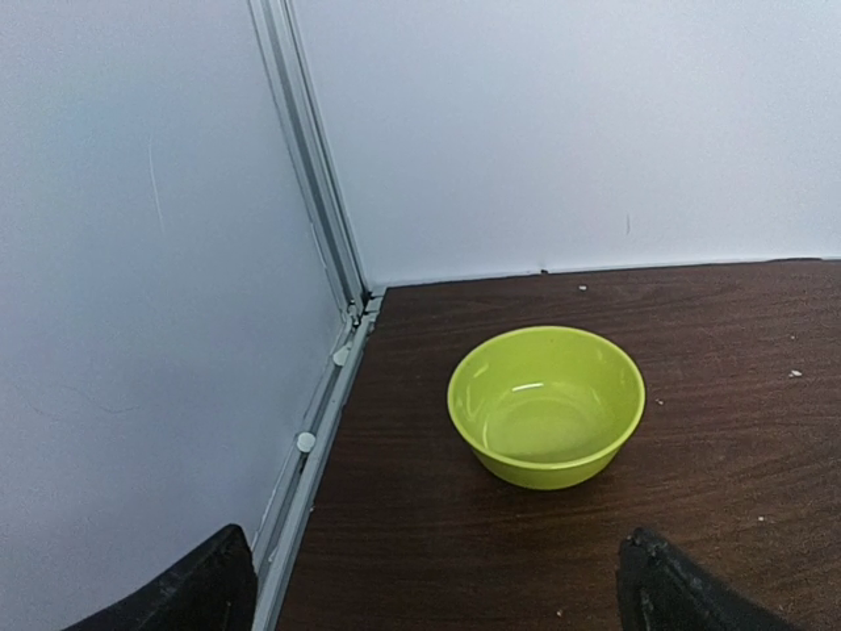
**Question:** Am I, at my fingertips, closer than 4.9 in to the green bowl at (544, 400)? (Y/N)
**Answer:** N.

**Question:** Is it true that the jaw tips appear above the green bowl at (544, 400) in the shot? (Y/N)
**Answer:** N.

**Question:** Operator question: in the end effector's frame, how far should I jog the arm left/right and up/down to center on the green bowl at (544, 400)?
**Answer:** Right by 2.8 in; down by 2.9 in.

